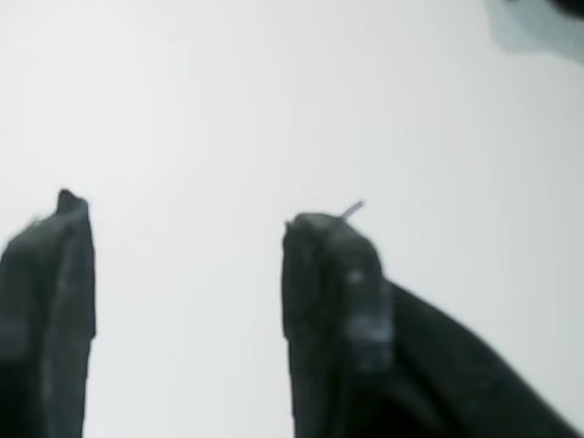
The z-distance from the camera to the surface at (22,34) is 265 mm.
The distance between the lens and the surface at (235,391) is 251 mm.
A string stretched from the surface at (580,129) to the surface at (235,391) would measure 239 mm.
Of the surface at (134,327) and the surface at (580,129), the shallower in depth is the surface at (134,327).
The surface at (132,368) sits 237 mm from the camera.
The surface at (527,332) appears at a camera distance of 326 mm.
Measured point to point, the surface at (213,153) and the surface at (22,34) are 81 mm apart.
